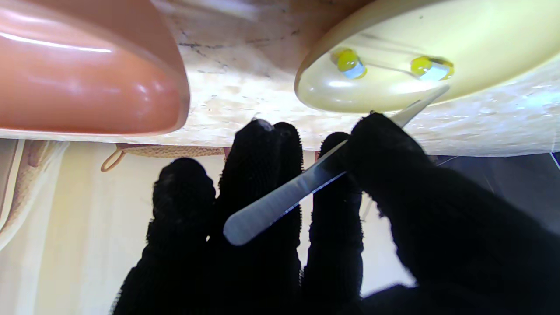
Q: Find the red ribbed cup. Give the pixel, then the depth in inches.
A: Not in the image
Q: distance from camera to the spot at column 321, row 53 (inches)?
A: 3.4
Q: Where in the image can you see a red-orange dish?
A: column 83, row 74
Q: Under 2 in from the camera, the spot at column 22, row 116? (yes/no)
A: No
